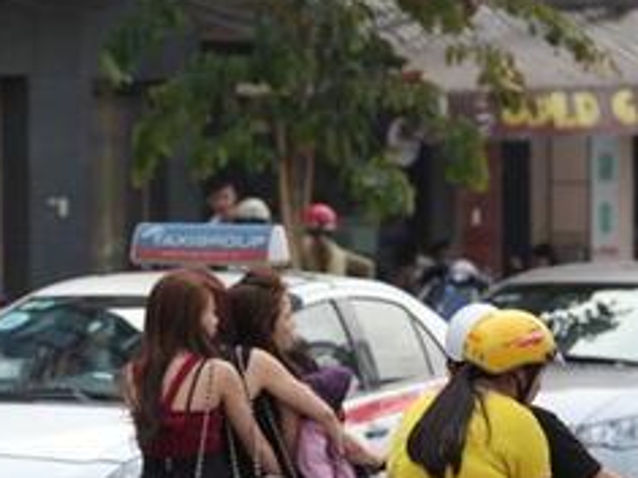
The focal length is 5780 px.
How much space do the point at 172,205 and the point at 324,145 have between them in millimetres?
19494

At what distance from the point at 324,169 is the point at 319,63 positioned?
20.7 m

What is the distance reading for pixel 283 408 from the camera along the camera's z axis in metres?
19.2

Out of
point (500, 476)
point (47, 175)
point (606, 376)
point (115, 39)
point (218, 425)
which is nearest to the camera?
point (500, 476)

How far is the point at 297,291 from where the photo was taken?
81.9 feet

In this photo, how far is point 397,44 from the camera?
50307 millimetres

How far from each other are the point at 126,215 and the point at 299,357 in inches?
1430

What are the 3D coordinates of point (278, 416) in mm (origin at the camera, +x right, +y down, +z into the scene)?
(-135, 591, 19231)

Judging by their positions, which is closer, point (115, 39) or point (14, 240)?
point (115, 39)

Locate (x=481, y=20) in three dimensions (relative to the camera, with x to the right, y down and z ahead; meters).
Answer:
(1.60, -2.15, 56.90)

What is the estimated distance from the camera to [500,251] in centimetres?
6789

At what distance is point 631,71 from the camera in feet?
189

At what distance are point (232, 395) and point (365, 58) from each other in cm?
1909

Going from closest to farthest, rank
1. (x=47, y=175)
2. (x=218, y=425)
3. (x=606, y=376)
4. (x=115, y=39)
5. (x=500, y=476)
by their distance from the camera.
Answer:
(x=500, y=476)
(x=218, y=425)
(x=606, y=376)
(x=115, y=39)
(x=47, y=175)

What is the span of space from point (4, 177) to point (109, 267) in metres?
3.02

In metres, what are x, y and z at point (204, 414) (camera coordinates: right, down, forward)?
(-0.37, 0.57, 18.74)

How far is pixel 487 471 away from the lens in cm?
1486

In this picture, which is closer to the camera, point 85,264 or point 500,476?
point 500,476

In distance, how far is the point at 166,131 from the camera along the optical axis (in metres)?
38.3

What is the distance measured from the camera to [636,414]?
29.2 meters

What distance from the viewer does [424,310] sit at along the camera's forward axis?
26816mm

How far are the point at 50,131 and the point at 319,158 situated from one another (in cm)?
932

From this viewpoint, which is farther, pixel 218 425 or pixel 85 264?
pixel 85 264
